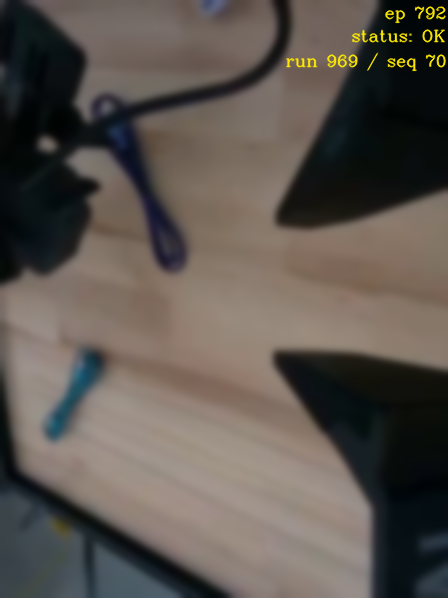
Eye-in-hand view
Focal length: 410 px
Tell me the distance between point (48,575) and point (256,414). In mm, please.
2871 mm
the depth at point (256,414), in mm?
369 mm
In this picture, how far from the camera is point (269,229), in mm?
319 mm
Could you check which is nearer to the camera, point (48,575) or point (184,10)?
point (184,10)
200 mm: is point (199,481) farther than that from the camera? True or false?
true
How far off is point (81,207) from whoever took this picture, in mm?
249 mm
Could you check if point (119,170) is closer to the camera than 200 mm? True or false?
false
